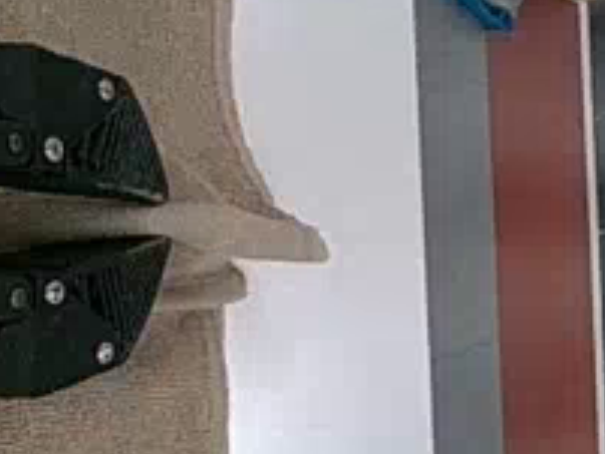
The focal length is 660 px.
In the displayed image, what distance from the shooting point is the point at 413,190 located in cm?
41.8

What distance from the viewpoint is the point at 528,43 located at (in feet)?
7.676

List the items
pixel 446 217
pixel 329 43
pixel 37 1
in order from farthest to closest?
pixel 446 217 > pixel 329 43 > pixel 37 1

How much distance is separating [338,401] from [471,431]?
1732 mm

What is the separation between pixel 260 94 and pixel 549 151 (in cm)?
232.9

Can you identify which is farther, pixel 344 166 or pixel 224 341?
pixel 344 166

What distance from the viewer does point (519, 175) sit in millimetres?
2244

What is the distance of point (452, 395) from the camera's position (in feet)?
6.162

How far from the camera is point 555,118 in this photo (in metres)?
2.498

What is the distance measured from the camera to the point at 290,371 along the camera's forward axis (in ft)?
1.128

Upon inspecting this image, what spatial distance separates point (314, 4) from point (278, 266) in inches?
5.81

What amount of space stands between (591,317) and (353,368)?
2.639 meters

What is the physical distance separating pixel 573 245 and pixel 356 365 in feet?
8.061

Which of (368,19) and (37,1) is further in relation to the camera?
(368,19)

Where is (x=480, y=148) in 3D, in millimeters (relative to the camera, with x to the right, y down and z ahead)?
(577, -254, 2061)

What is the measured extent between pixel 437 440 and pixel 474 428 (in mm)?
193

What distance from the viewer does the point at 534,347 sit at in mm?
2283

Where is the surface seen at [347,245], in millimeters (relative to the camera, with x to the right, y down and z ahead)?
(27, 10, 377)

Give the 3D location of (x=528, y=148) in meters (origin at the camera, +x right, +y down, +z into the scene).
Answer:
(0.828, -0.287, 2.307)

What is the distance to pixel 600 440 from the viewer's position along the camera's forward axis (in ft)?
8.902

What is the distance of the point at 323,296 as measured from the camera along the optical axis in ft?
1.186

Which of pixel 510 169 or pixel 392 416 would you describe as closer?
pixel 392 416

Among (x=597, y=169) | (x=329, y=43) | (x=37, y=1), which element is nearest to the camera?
(x=37, y=1)
